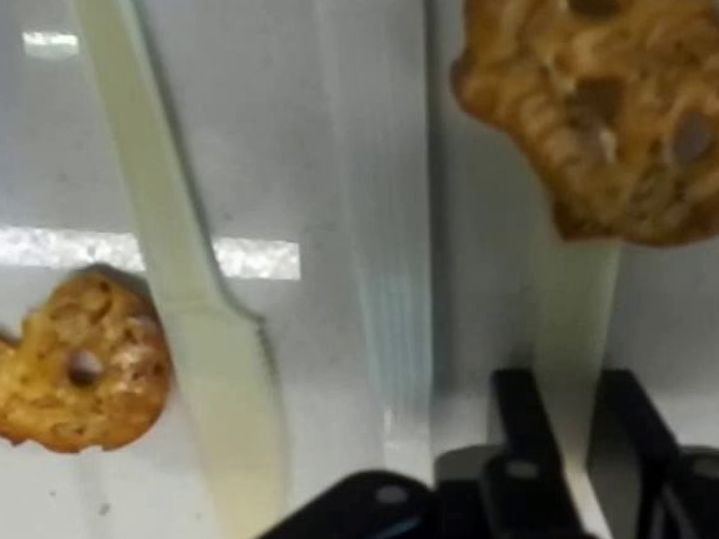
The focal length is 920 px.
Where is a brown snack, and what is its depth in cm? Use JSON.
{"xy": [61, 407], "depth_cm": 17.2}
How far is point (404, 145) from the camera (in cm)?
15.5
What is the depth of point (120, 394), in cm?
17.1
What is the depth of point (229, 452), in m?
0.18
